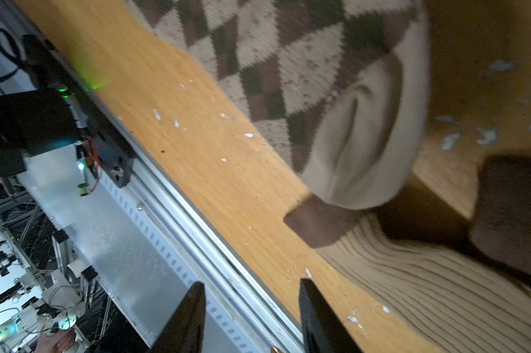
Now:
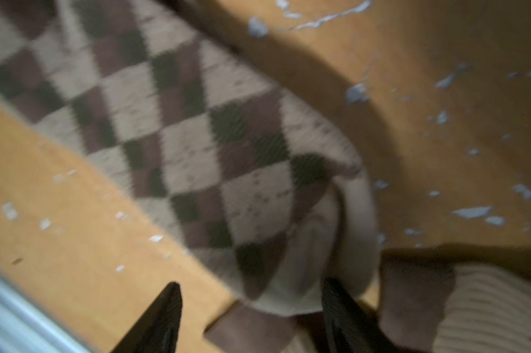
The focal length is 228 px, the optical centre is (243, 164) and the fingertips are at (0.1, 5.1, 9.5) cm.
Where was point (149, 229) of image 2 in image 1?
[244, 128]
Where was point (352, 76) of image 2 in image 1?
out of view
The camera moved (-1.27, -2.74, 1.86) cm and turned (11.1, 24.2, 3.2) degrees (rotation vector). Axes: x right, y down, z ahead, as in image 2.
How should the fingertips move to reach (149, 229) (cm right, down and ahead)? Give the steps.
In image 1: (244, 128)
Lens distortion: small, but non-square pixels can throw off triangulation
Depth by eye ≈ 13.1 cm
Right of the camera ≈ -5.4 cm
Down from the camera ≈ 3.5 cm
Offset = (right, down, depth) - fingertips = (-5.4, 3.5, 13.1) - (0.1, 5.1, 9.5) = (-5.5, -1.6, 3.6) cm
Between the fingers? no
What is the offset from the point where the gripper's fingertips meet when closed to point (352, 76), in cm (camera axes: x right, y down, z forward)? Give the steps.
In image 1: out of view, so can't triangulate
Depth by eye ≈ 9.5 cm
Right of the camera ≈ 4.6 cm
Down from the camera ≈ -3.5 cm
Offset = (right, down, depth) - fingertips = (4.6, -3.5, 9.5) - (0.1, 5.1, 9.5) = (4.5, -8.6, 0.0) cm
Between the fingers? no
